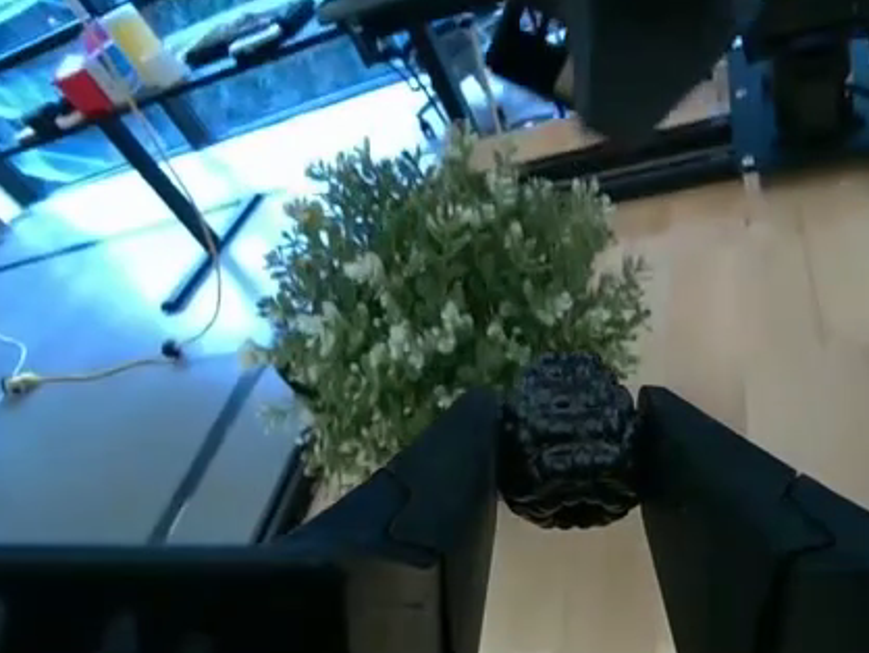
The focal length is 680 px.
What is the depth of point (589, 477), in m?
0.093
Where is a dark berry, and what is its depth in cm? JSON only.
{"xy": [566, 464], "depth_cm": 9.3}
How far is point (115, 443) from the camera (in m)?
2.168
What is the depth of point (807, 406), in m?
0.372
